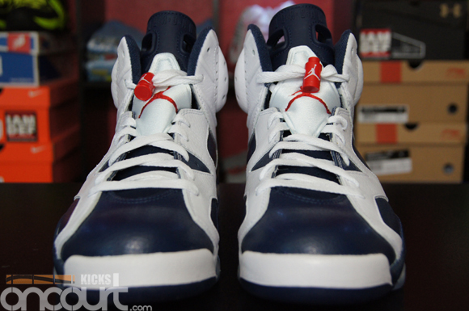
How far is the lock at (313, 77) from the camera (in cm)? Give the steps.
Edges: (315, 56), (309, 93)
True size ≈ 2.7 cm
Apparent size = √((315 − 309)² + (93 − 56)²) = 37 px
Focal length ≈ 680 px
Depth = focal length × true size ÷ apparent size = 680 × 2.7 ÷ 37 = 49.6 cm
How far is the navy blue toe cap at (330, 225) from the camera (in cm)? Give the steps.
Edges: (255, 223), (400, 235)
True size ≈ 9.0 cm
Apparent size = √((400 − 255)² + (235 − 223)²) = 145 px
Depth = focal length × true size ÷ apparent size = 680 × 9.0 ÷ 145 = 42.2 cm
